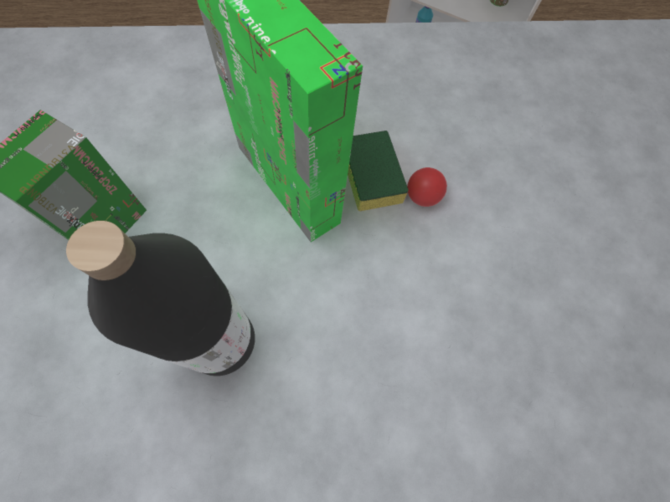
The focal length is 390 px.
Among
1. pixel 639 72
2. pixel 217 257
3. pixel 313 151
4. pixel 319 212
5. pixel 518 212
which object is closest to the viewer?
pixel 313 151

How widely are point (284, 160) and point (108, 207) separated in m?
0.240

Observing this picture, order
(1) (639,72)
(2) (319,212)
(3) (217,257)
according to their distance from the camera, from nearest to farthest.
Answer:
(2) (319,212) < (3) (217,257) < (1) (639,72)

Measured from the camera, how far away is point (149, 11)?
1.762m

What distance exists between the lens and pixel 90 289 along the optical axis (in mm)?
250

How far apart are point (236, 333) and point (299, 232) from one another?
21.0cm

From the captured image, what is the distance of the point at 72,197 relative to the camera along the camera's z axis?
1.439 ft

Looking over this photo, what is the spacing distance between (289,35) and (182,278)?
21.2 centimetres

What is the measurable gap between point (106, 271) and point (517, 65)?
76.3 cm

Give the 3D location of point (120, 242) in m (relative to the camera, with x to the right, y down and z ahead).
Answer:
(-0.119, -0.005, 0.216)

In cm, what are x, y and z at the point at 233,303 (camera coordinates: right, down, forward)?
(-9.7, 5.0, 37.4)

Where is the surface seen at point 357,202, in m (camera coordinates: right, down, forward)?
(0.033, -0.071, 0.575)

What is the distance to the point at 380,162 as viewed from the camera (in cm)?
57.4

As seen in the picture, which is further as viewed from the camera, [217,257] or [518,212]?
[518,212]

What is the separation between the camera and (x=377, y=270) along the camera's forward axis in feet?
1.799

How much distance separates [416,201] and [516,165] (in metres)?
0.197

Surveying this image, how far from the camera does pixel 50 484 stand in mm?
433

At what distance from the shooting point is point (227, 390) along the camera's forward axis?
1.572 ft

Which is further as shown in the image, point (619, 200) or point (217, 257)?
point (619, 200)

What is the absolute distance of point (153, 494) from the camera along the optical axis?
0.434 metres

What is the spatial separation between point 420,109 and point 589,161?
0.946 feet

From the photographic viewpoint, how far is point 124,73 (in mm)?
661

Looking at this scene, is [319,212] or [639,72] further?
[639,72]
